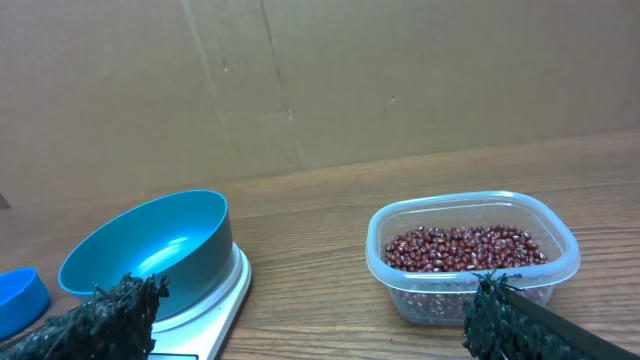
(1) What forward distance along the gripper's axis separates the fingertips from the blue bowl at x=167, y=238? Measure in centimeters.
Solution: 26.9
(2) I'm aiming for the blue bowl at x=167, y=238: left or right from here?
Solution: left
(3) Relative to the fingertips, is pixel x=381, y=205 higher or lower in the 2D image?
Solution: higher
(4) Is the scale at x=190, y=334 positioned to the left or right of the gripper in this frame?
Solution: left
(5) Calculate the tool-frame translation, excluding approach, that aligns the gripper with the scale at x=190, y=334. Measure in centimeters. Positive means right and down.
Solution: (-12.1, 18.9)
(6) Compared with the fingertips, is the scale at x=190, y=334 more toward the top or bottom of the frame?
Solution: bottom
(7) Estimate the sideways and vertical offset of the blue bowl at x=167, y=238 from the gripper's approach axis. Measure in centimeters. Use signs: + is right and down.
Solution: (-19.2, 16.9)
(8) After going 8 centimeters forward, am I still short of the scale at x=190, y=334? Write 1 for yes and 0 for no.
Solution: 1
